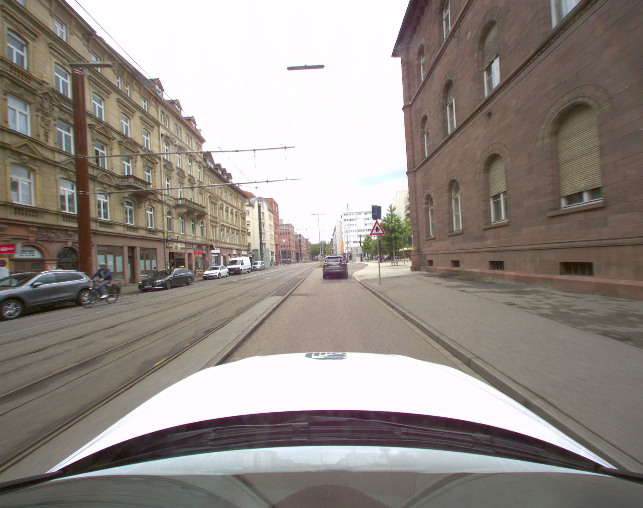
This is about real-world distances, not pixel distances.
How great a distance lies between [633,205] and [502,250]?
4.09 meters

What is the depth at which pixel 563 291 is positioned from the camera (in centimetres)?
672

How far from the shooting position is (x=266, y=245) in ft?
242

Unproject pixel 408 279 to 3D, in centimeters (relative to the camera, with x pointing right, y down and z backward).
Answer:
(431, 127, -1259)

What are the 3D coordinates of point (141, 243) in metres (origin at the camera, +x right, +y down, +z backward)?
(-16.29, -0.96, -22.92)

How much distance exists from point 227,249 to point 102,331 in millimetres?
38468

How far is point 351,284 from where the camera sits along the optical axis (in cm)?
1446

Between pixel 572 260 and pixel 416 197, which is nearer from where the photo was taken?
pixel 572 260

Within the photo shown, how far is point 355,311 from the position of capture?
722 cm

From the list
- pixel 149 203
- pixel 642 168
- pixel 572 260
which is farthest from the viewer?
pixel 149 203

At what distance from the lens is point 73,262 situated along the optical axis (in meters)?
16.7

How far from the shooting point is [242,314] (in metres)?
6.93

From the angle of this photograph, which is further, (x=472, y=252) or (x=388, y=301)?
(x=472, y=252)

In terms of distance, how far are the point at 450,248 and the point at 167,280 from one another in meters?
18.6

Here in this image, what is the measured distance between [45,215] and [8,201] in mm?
1771

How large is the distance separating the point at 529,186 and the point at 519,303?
189 inches

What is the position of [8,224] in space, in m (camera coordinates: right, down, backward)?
(-16.18, -1.50, -13.15)

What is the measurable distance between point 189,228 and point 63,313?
75.8 feet

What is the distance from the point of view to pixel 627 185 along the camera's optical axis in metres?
5.67

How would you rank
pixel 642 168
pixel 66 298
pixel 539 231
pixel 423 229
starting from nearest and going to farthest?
pixel 642 168 < pixel 539 231 < pixel 66 298 < pixel 423 229

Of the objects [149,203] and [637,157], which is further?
[149,203]

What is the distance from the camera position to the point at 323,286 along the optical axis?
1402cm

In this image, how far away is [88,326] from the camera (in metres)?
6.68
